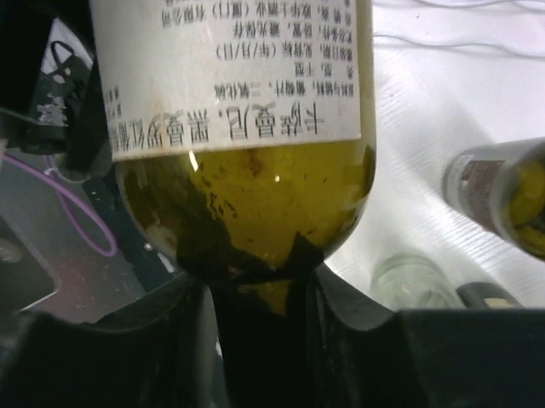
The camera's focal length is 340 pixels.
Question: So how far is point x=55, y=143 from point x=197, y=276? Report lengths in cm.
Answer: 38.9 centimeters

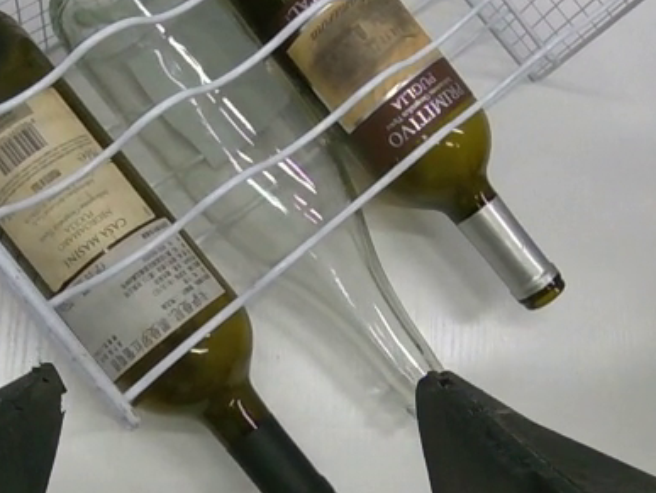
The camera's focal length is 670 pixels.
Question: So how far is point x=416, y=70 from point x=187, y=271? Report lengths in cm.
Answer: 16.2 centimeters

